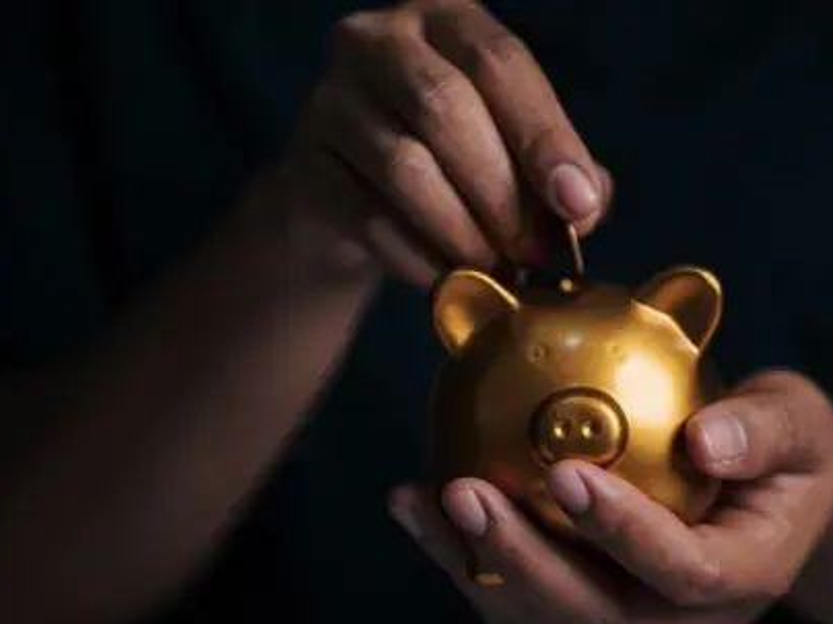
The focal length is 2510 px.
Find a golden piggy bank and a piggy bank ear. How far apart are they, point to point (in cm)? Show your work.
Golden piggy bank: pixel (574, 384), depth: about 79.2 cm
Piggy bank ear: pixel (467, 305), depth: about 82.2 cm
Gap in the image plane: about 4.3 cm
Depth gap = 82.2 - 79.2 = 3.0 cm
Straight-line distance = sqrt(gap in the image plane^2 + depth gap^2) = sqrt(4.3^2 + 3.0^2) = 5.2 cm
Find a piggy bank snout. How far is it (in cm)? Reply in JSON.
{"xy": [578, 427], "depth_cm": 78.7}
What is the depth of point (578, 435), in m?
0.787
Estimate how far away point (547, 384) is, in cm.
79.3
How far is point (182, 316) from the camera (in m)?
1.023
